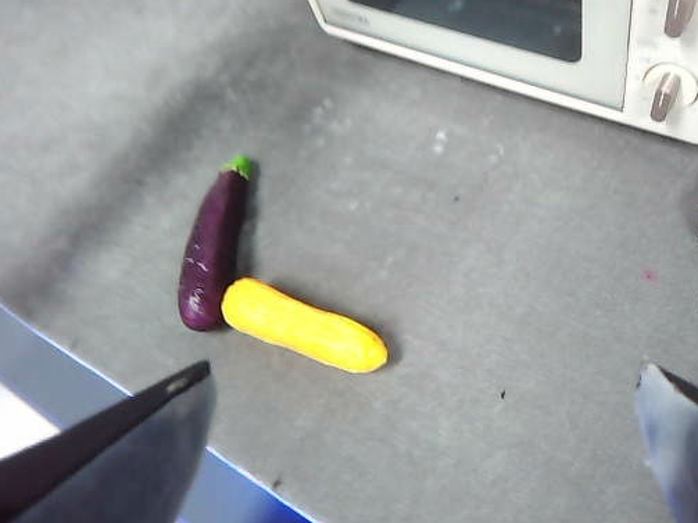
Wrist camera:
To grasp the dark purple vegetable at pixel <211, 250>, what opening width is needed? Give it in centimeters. The real-world width of the dark purple vegetable at pixel <211, 250> is close to 3.5 cm.
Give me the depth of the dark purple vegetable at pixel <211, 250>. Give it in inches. The dark purple vegetable at pixel <211, 250> has a depth from the camera of 19.0 in.
